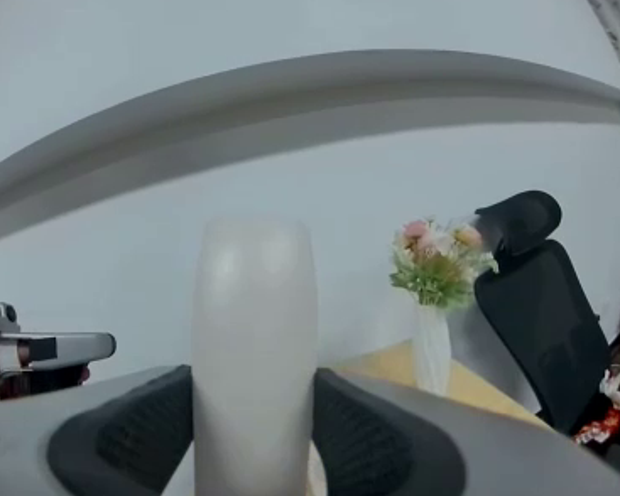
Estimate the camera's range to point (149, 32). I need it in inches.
It's 16.3 inches away.
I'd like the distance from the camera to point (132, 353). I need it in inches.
Roughly 23.0 inches from the viewpoint.
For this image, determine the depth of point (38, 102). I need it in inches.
The depth is 14.2 inches.
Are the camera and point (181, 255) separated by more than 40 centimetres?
Yes.
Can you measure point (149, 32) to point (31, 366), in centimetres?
About 70.2 centimetres.
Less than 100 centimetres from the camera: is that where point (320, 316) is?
Yes.
